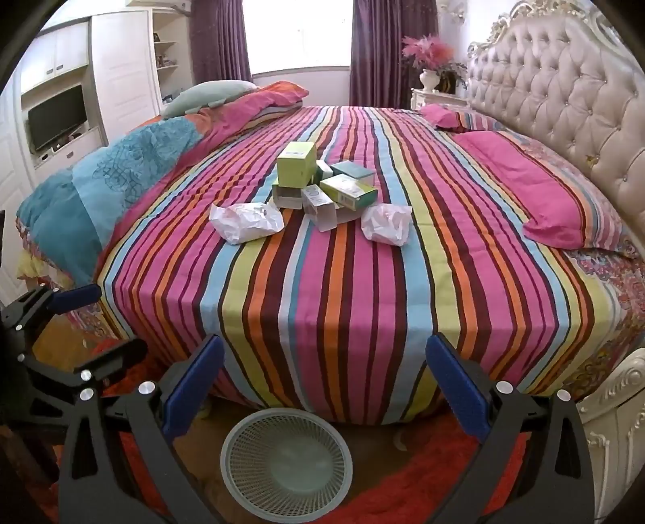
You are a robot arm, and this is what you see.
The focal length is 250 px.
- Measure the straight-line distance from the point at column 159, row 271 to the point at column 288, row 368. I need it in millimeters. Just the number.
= 263
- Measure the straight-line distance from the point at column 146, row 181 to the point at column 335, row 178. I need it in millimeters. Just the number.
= 513
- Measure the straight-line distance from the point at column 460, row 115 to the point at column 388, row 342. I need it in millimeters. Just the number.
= 1170
